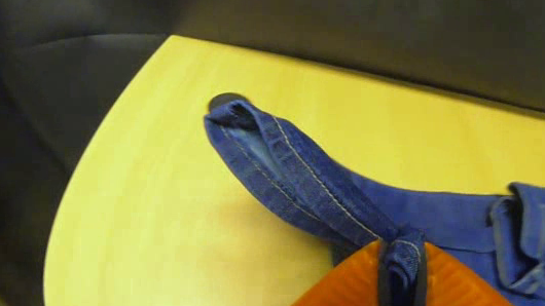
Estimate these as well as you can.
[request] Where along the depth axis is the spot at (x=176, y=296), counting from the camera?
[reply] 25.3 cm
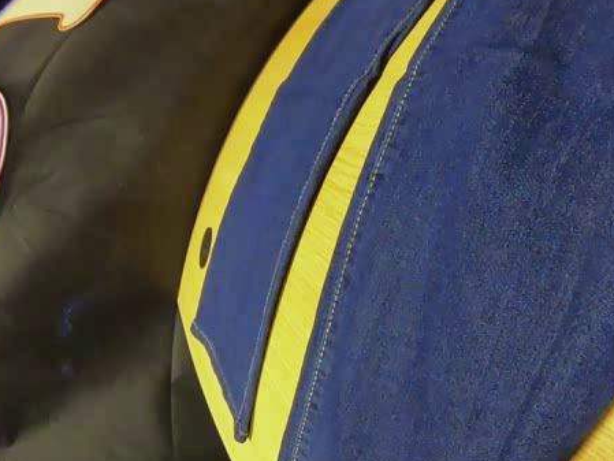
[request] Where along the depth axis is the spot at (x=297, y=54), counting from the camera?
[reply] 52.0 cm
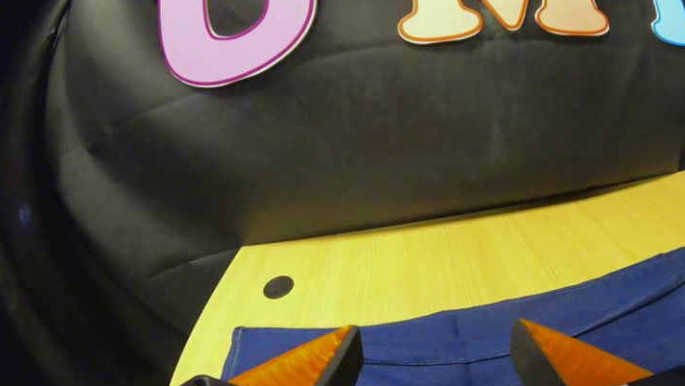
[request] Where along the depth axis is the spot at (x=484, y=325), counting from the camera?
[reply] 29.7 cm
